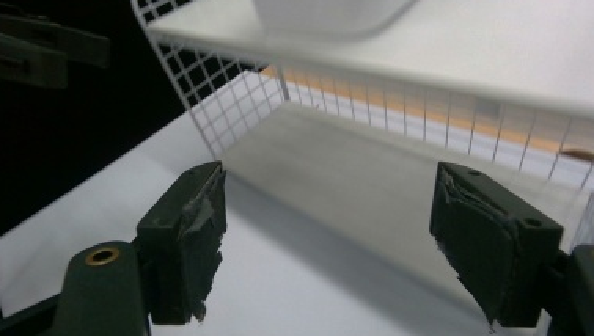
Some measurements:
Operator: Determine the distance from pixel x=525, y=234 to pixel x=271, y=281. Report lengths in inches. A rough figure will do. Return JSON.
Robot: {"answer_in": 12}
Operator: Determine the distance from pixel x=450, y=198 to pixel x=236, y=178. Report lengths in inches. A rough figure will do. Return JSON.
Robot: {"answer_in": 15}
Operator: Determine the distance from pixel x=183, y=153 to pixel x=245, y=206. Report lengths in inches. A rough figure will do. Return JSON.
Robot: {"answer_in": 7}
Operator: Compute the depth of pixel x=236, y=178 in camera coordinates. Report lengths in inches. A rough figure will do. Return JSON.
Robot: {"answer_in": 18}
